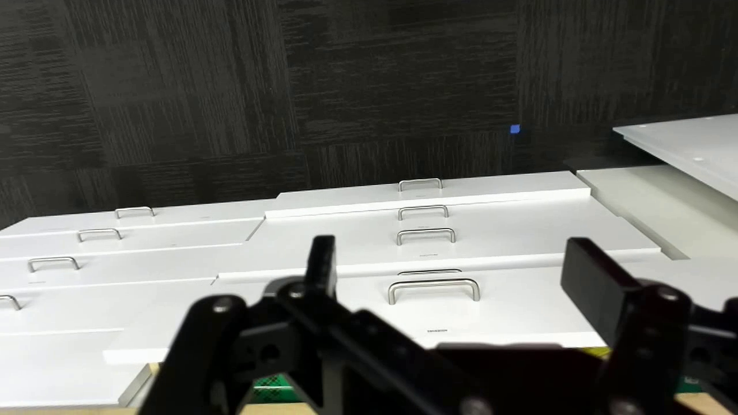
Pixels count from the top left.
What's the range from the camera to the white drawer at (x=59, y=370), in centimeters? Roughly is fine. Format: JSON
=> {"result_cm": 58}
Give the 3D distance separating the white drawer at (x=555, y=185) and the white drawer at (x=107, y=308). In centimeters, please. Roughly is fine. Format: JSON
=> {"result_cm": 96}
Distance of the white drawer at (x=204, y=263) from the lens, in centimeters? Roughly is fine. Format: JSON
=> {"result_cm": 84}
